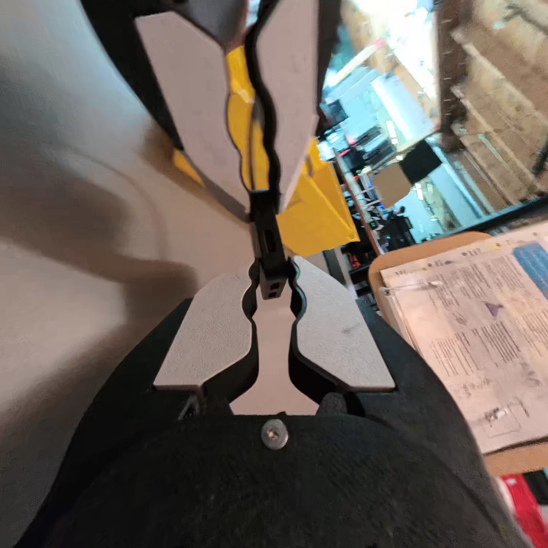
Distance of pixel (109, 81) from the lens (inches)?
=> 8.5 inches
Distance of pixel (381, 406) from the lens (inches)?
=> 2.3 inches
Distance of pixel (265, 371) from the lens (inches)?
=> 9.1 inches
